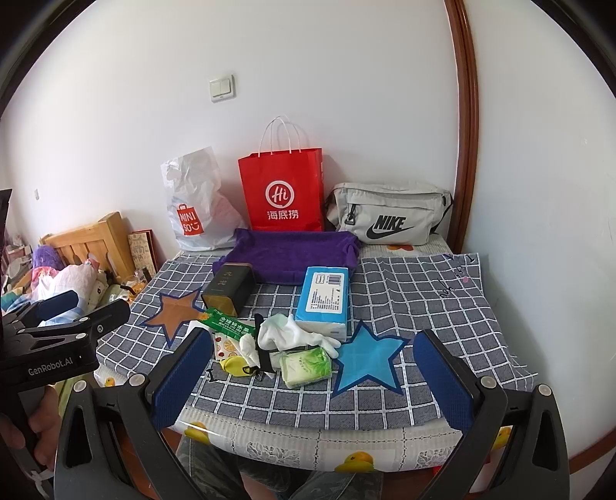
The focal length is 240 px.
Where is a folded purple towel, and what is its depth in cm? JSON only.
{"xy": [293, 252], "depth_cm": 67.9}
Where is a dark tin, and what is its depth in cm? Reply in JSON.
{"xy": [230, 290], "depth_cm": 46.0}
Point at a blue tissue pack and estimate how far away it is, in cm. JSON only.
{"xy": [324, 298], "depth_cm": 43.4}
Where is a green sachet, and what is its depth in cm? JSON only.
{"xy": [229, 322], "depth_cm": 40.8}
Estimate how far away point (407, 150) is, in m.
0.671
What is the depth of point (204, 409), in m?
0.298
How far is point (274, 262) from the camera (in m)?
0.643
